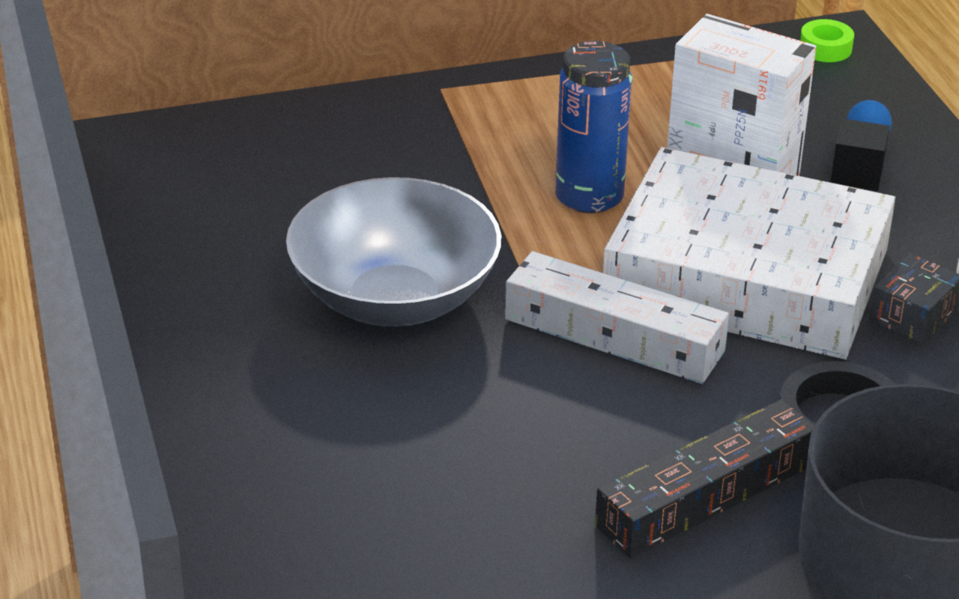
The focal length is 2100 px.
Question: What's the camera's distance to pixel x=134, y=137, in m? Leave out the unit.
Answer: 2.01

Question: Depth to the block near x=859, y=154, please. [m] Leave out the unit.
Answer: 1.93

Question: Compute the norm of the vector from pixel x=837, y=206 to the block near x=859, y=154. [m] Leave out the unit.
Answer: 0.13

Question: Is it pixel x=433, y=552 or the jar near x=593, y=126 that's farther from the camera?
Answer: jar near x=593, y=126

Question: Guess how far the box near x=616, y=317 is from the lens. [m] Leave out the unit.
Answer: 1.72

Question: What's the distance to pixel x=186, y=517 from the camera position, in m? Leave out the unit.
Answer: 1.59

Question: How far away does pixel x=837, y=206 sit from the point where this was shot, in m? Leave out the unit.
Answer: 1.82

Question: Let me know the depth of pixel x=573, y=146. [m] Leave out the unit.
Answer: 1.87

